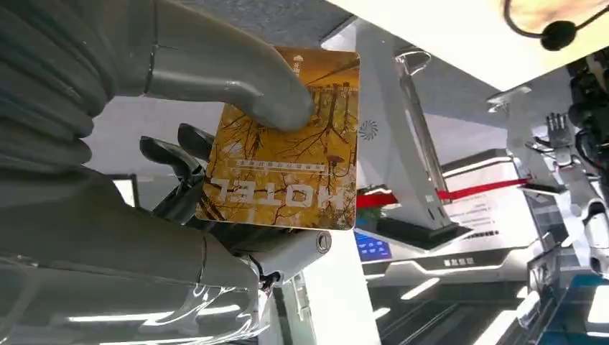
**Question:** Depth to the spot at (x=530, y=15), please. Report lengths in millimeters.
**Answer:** approximately 262 millimetres

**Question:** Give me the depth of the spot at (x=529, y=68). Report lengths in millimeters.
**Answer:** approximately 368 millimetres

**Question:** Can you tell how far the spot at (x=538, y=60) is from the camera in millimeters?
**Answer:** approximately 346 millimetres

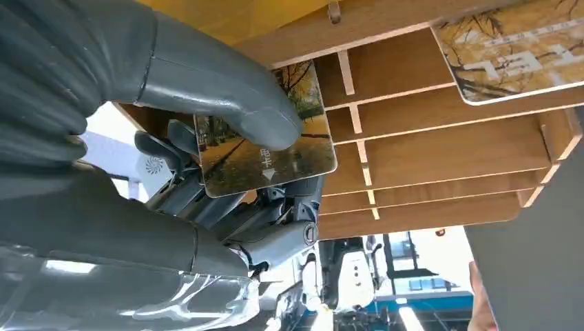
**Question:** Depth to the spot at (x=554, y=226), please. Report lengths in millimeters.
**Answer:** approximately 255 millimetres

